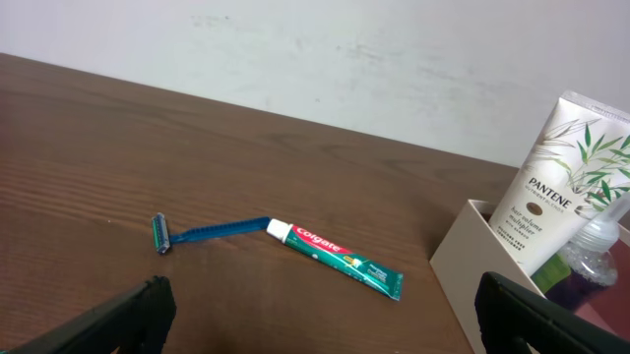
Question: What's the depth to the spot at pixel (x=169, y=38)? Use meters. Just the number.
Answer: 0.541

Question: What's the depth to the spot at pixel (x=459, y=145)? Use meters. Just the number.
Answer: 0.642

Question: What's the depth to the spot at pixel (x=70, y=96)? Use meters. Just the number.
Answer: 0.488

